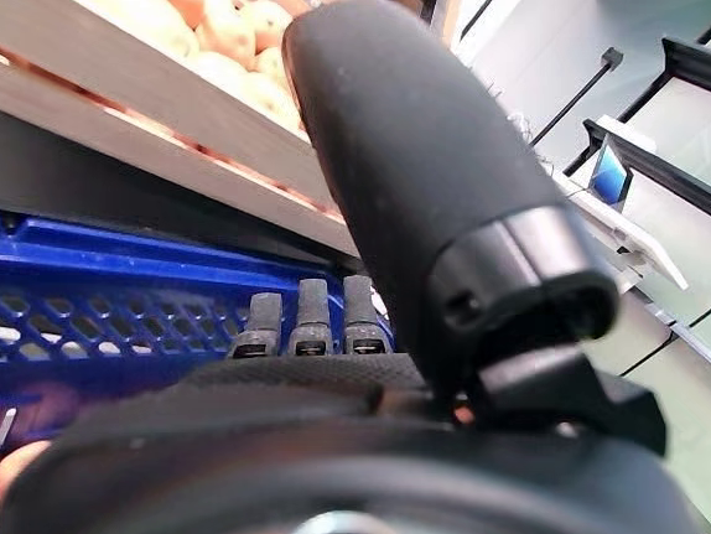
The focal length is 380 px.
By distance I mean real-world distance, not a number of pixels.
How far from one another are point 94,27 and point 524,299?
0.279m

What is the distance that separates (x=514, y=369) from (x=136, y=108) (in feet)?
0.995

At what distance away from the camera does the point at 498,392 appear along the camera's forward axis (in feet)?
0.184

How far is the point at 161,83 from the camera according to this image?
24.9 cm

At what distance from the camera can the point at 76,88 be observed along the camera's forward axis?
253 millimetres

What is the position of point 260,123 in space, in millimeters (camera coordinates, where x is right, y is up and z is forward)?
(-73, 111, 285)

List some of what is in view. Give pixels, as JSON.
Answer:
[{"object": "basket wall", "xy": [109, 304]}]

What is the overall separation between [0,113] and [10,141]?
0.066 feet

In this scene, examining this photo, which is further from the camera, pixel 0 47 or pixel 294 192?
pixel 294 192

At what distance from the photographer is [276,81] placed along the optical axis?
418 mm

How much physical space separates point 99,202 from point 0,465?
0.755 ft

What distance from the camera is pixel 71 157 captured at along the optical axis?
0.964 ft

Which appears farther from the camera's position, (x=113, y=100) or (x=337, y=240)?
(x=337, y=240)

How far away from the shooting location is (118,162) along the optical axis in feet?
1.034

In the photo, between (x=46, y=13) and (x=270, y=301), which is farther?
(x=46, y=13)

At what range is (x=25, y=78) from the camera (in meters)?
0.236

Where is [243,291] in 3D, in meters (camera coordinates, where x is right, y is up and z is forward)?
(-0.116, -0.025, 0.390)

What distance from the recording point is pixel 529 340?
5.8 cm
